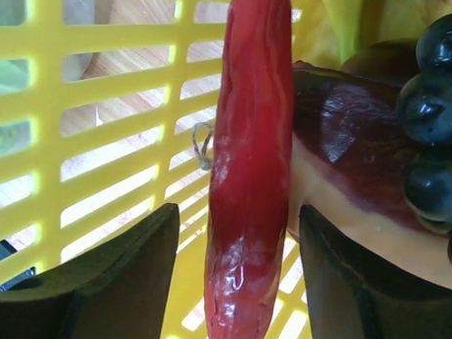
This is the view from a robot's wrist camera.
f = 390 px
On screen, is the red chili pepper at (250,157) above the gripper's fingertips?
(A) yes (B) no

(A)

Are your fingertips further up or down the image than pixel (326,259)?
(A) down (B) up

(B)

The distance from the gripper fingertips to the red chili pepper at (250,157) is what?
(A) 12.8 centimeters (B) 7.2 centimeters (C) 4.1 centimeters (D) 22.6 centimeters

(C)

